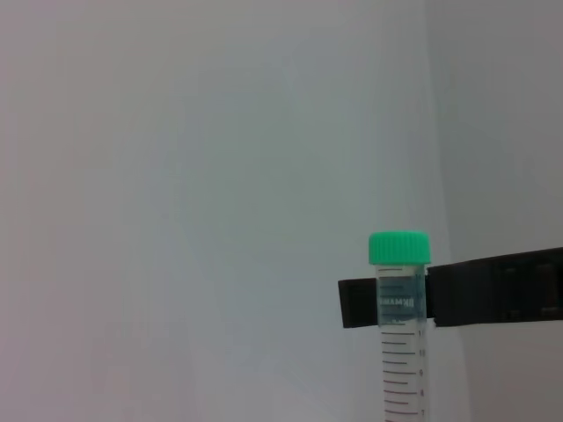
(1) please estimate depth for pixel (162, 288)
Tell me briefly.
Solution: Along the camera's viewing axis, pixel (162, 288) is 348 mm out.
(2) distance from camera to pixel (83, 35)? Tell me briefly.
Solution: Pixel (83, 35) is at a depth of 324 mm.
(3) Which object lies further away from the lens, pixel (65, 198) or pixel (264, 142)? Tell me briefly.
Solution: As for pixel (65, 198) and pixel (264, 142), the farther away is pixel (264, 142).
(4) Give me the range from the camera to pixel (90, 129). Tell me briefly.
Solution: Relative to the camera, pixel (90, 129) sits at a depth of 321 mm.
